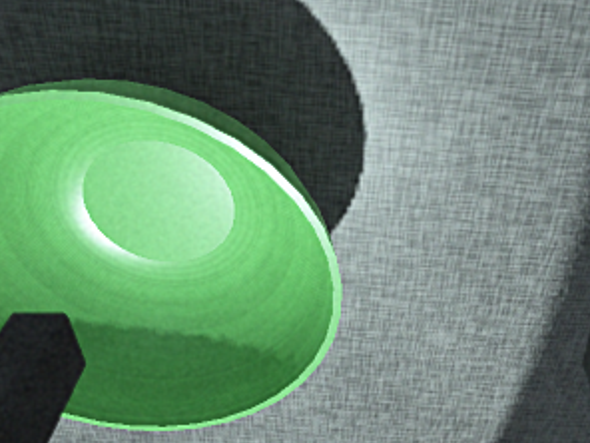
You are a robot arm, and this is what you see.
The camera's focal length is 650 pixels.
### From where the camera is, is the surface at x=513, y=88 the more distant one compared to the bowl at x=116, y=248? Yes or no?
no

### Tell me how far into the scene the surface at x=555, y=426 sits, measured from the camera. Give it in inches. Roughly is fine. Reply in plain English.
In camera coordinates, the surface at x=555, y=426 has a depth of 14 inches.

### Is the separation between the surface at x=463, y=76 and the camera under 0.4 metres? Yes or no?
yes

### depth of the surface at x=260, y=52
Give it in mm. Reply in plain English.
Seen from the camera, the surface at x=260, y=52 lies at a depth of 243 millimetres.

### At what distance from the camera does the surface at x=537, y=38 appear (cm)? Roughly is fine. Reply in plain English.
The surface at x=537, y=38 lies at roughly 23 centimetres from the camera.

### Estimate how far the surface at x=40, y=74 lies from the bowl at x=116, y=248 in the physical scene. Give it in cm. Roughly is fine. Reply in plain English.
The distance from the bowl at x=116, y=248 to the surface at x=40, y=74 is 8 centimetres.

